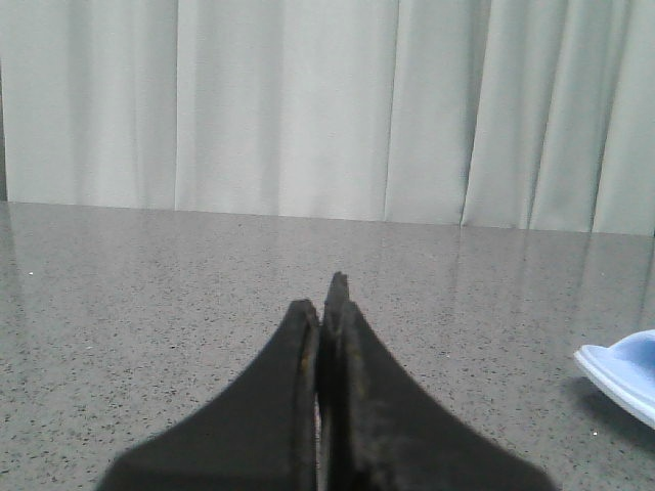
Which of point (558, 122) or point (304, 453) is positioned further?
point (558, 122)

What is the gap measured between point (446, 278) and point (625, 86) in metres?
0.418

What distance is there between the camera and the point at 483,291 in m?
0.500

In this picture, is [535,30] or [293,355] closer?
[293,355]

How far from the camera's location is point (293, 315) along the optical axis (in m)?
0.111

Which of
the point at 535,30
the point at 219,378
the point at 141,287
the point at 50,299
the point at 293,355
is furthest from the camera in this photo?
the point at 535,30

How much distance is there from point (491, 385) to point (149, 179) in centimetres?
58.5

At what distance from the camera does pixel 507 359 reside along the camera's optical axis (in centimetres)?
36.6

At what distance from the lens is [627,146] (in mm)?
718

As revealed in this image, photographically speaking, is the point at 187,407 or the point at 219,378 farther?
the point at 219,378

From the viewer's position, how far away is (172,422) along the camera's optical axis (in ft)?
0.914

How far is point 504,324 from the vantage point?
0.425 meters

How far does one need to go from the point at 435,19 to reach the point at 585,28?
203mm

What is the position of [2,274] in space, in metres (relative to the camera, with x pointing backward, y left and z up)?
(-0.483, 0.311, -0.050)

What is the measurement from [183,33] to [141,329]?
18.06 inches

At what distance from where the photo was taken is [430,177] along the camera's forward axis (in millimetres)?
730

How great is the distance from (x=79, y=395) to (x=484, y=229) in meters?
0.588

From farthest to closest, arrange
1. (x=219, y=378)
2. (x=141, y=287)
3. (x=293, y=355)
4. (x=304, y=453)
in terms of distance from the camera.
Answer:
(x=141, y=287) → (x=219, y=378) → (x=293, y=355) → (x=304, y=453)

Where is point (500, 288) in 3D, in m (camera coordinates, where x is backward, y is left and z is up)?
(-0.509, -0.174, -0.067)

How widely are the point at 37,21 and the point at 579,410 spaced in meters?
0.773

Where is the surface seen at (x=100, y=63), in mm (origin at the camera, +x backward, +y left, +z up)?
(-701, 315, 220)

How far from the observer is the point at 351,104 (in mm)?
708

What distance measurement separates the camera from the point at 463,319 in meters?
0.430
